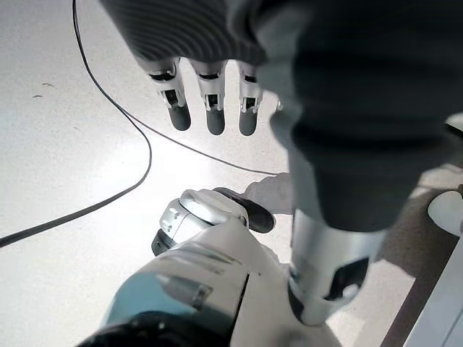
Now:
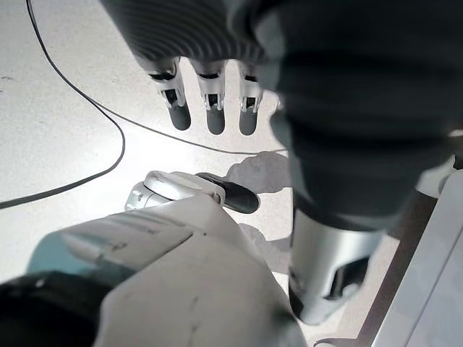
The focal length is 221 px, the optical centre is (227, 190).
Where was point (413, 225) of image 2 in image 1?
[431, 260]
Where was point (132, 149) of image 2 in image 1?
[158, 160]
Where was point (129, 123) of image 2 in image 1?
[155, 133]
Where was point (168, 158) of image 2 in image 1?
[190, 171]
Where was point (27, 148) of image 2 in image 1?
[59, 151]
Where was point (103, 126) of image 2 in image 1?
[131, 136]
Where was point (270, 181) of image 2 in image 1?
[287, 203]
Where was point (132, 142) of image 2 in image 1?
[158, 153]
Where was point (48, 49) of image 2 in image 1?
[89, 61]
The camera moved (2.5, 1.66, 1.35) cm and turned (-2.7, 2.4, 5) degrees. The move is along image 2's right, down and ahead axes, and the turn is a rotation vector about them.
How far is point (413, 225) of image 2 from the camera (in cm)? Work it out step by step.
Same point in image 1: (431, 260)
Lens distortion: small
Corrected for the turn = (431, 260) rotated by (2.7, -2.4, -5) degrees = (417, 230)
Shift in y = 230 - 225 = 5 px, too small to triangulate
Estimated depth ≈ 62.2 cm
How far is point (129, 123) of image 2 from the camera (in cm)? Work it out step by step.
Same point in image 1: (155, 133)
Lens distortion: small
Corrected for the turn = (155, 133) rotated by (2.7, -2.4, -5) degrees = (138, 128)
Shift in x = 138 - 129 = 9 px, too small to triangulate
Estimated depth ≈ 65.2 cm
